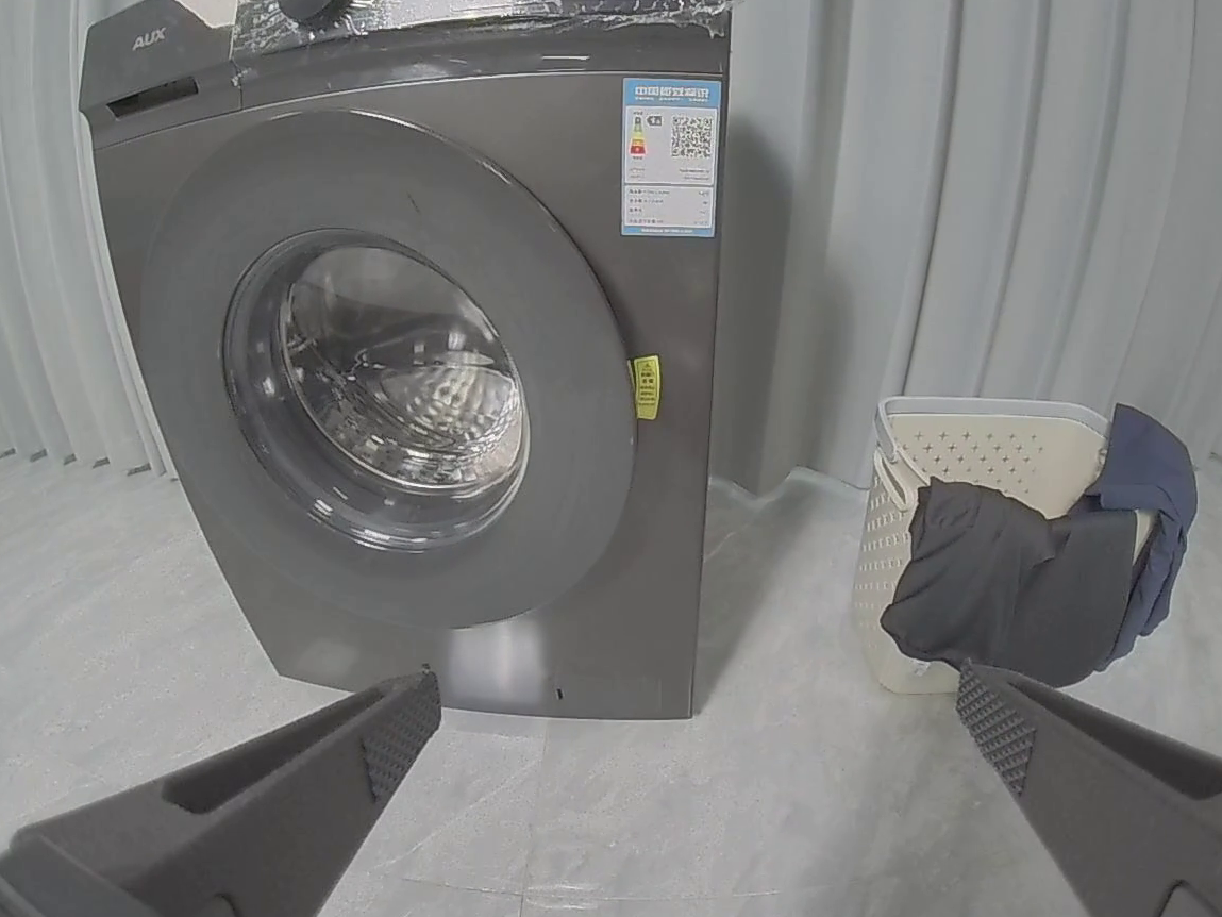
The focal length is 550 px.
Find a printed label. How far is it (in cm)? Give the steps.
Pixel: (670, 115)
Edge pixels: (624, 156), (717, 158)
Size in the image = sqrt((717 - 624)^2 + (158 - 156)^2) = 93 px
Real size: about 6.6 cm
Depth = focal length * real size / size in the image = 550 * 6.6 / 93 = 39.0 cm
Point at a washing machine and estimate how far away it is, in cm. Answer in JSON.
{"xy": [407, 172], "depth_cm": 33.3}
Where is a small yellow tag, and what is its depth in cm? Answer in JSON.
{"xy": [649, 387], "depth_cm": 44.6}
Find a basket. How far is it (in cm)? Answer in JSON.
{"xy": [1039, 455], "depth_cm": 79.1}
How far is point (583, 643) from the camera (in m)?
0.58
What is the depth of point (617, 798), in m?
0.56
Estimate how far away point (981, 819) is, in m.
0.52
